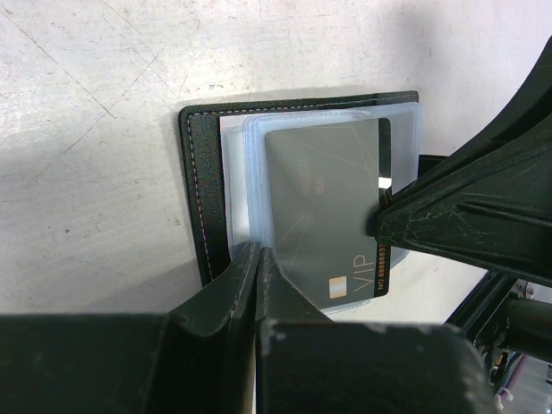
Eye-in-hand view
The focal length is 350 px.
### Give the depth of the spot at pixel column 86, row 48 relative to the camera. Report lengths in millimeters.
108 millimeters or so.

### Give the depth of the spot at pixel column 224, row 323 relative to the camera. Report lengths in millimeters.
70 millimeters or so.

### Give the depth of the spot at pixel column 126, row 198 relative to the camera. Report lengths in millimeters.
119 millimeters or so.

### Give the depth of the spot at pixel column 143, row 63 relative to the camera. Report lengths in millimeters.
120 millimeters or so.

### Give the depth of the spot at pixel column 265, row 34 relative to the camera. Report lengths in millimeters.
153 millimeters or so.

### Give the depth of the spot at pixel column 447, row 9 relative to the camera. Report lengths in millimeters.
264 millimeters or so.

